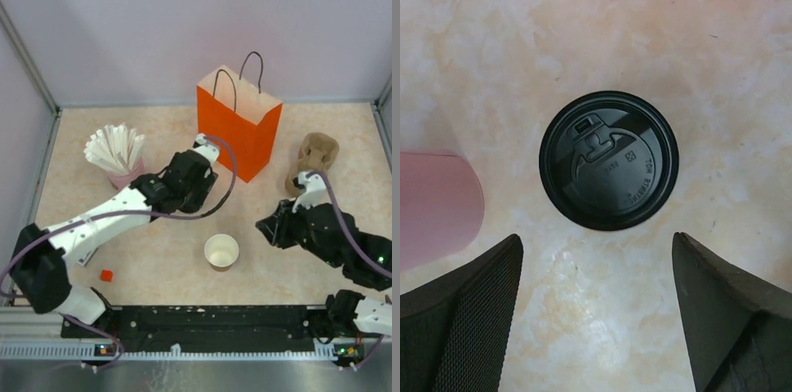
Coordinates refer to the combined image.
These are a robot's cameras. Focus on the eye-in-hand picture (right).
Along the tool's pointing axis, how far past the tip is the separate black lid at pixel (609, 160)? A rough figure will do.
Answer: 10 centimetres
